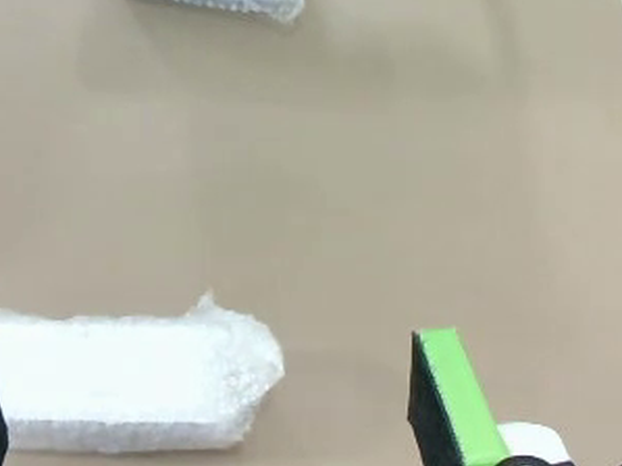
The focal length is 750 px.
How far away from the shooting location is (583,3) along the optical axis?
21.99 inches

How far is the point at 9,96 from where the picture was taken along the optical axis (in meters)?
0.503

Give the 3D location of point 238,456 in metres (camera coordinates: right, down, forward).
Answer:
(-0.038, 0.126, 0.411)

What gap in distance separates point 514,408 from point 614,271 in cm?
11.4

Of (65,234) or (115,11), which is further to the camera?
(115,11)

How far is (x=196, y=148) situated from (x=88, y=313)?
0.130m

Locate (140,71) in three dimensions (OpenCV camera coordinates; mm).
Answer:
(-119, -114, 515)

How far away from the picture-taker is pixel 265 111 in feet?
1.658

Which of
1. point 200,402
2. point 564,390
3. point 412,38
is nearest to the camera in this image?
point 200,402

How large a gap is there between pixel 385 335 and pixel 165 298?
13.3 centimetres

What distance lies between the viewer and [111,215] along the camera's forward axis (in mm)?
468

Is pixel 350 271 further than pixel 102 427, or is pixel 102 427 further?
pixel 350 271

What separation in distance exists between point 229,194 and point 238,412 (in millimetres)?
173

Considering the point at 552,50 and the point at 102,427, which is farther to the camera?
the point at 552,50

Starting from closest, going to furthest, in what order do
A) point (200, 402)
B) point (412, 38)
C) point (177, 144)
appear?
point (200, 402) → point (177, 144) → point (412, 38)

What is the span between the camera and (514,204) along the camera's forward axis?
1.586ft

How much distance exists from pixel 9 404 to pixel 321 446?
173 millimetres

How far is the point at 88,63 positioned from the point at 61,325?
9.16 inches

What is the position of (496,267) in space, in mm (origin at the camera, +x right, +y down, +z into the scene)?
(116, 23, 465)

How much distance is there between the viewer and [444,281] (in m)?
0.460

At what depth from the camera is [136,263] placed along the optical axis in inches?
17.94

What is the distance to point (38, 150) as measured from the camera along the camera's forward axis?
0.485 metres

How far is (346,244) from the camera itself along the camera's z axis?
18.41 inches
